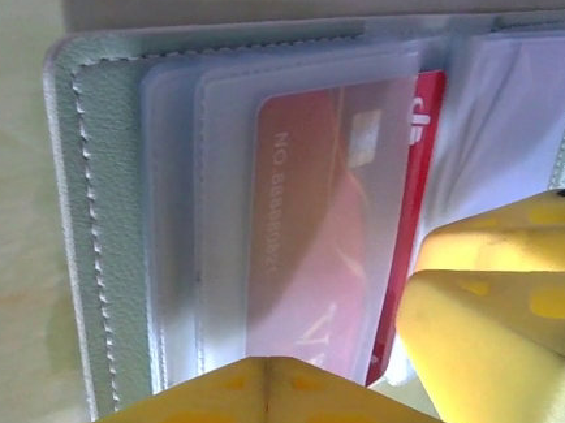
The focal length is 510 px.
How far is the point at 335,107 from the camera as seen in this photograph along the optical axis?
3.73 inches

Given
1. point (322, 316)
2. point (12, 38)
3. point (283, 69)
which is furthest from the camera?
point (322, 316)

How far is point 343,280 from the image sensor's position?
115 mm

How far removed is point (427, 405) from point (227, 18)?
0.538 feet

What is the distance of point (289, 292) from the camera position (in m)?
0.104

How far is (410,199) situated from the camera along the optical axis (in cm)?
12.2

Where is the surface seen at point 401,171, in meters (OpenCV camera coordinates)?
(0.027, -0.009, 0.115)

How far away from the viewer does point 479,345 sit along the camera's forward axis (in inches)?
3.36

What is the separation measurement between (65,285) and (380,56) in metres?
0.070

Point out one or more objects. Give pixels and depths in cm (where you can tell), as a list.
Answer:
- clear sleeve (221, 206)
- card holder (93, 206): 7.5 cm

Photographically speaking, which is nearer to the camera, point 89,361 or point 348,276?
point 89,361

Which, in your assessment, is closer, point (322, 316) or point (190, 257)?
point (190, 257)

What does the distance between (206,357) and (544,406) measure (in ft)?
0.184

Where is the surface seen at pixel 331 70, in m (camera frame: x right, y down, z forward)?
(0.009, -0.025, 0.091)

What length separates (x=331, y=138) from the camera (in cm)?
9.7

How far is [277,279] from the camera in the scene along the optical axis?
0.330 ft

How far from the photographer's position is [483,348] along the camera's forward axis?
85mm

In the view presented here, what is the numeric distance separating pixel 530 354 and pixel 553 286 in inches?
0.68
